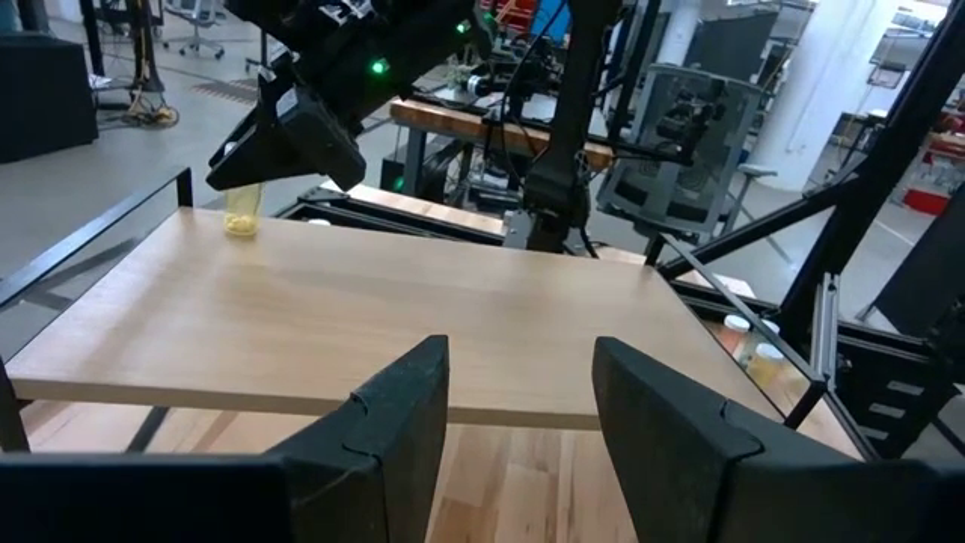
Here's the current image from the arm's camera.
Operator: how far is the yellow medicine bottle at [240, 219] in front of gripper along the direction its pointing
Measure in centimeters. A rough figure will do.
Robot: 24 centimeters forward.
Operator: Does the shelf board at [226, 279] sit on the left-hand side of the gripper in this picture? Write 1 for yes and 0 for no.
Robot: 1
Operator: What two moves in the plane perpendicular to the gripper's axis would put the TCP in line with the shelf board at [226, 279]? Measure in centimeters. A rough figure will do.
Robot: Shift 17 centimeters left and 5 centimeters down.
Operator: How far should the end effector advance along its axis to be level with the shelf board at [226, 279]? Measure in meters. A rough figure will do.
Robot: Roughly 0.18 meters.
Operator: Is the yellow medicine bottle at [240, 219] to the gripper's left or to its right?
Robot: Going by the photo, left.
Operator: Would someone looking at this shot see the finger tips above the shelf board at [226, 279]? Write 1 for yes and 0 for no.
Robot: 0.
